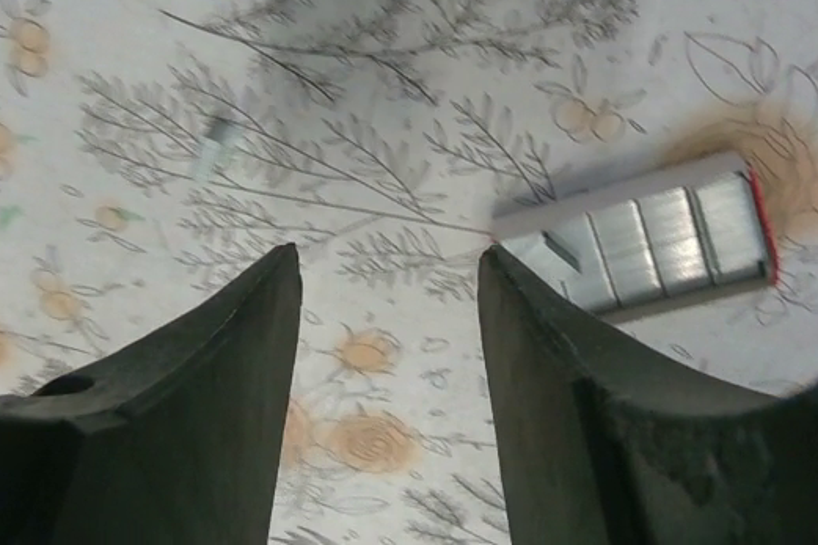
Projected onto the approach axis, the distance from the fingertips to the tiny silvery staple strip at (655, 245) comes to 0.8 in.
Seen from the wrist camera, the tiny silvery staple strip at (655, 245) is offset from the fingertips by 2.8 in right.
